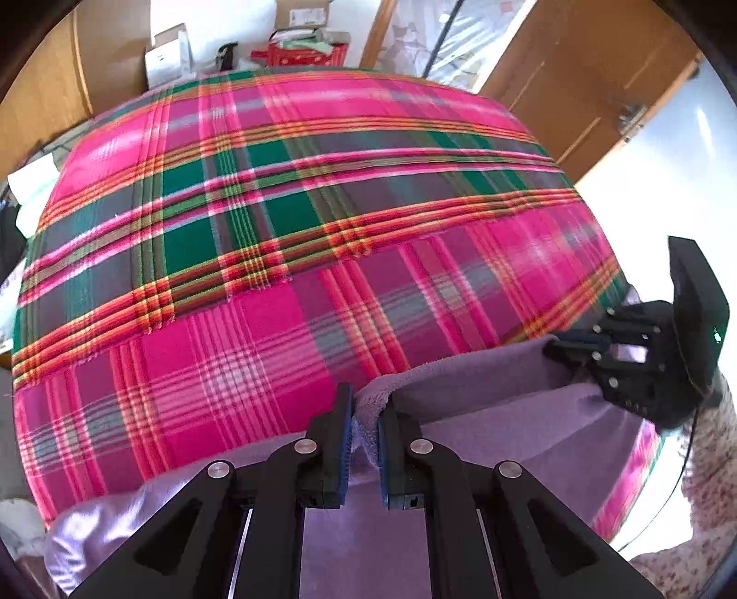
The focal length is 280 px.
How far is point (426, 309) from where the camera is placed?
0.192m

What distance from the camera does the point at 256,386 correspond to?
14.7cm

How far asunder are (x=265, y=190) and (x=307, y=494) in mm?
202

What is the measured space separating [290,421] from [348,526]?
6.6 cm

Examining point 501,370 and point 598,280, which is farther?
point 598,280

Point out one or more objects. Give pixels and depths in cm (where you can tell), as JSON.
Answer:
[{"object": "pink-and-green plaid blanket", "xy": [285, 193], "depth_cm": 19.5}, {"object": "red crate", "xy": [306, 55]}, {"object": "purple garment", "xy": [484, 405]}]

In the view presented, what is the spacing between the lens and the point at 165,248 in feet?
0.509

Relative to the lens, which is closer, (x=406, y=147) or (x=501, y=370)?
(x=501, y=370)

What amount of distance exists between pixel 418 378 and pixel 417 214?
14.7cm

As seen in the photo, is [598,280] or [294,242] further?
[598,280]

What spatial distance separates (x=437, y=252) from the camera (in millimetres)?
213

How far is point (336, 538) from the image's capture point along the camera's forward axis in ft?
0.356

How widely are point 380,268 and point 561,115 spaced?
1.318 metres

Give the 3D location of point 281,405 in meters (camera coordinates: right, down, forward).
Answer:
(-0.048, 0.049, 0.147)

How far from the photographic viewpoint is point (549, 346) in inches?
7.50

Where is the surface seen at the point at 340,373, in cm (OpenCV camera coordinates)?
(-1.6, 3.3, 16.2)

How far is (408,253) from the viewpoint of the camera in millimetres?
205

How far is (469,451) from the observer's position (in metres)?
0.120
